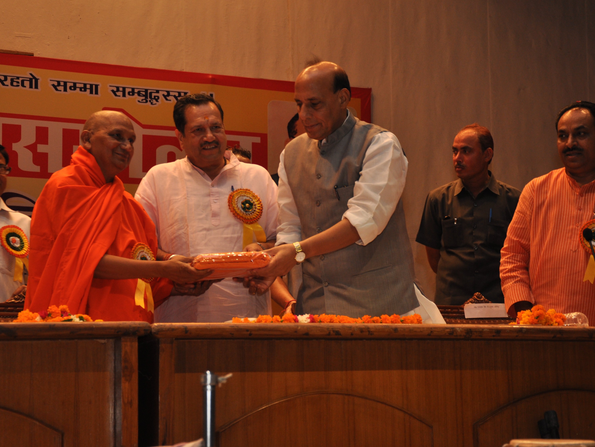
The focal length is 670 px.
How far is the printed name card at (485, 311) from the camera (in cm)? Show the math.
Edges: (464, 311), (505, 309)
Actual size: about 20.1 cm
Apparent size = sqrt((505 - 464)^2 + (311 - 309)^2) = 41 px
Depth = focal length * actual size / apparent size = 670 * 20.1 / 41 = 328.5 cm
